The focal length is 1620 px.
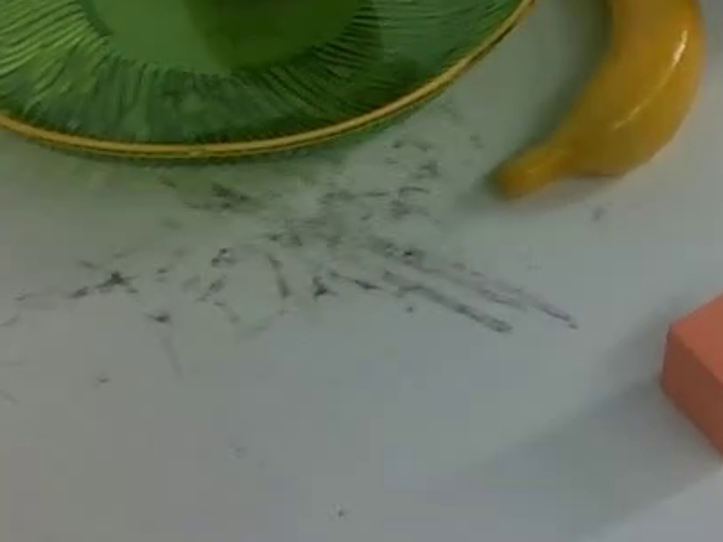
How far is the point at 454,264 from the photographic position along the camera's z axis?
55.1cm

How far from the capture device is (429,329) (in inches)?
21.08

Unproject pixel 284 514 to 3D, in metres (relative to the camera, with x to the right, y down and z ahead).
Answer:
(-0.022, 0.072, 0.493)

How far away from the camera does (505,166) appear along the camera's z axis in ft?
1.824

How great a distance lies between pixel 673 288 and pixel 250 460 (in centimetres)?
15.2

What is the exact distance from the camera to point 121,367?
52.8cm

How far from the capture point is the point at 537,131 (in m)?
0.582

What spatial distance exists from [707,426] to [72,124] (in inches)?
9.30

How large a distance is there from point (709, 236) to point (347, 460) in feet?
0.497

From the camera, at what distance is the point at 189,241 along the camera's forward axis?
0.557m

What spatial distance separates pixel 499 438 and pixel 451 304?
0.055m

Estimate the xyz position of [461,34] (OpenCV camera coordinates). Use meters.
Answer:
(0.036, -0.085, 0.583)

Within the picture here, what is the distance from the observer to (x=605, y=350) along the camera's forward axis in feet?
1.732

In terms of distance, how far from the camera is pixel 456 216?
563 mm

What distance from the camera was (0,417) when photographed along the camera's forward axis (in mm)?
516

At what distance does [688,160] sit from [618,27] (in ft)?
0.180

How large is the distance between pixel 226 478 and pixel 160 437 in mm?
25

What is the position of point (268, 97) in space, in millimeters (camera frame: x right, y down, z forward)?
(-32, -61, 578)
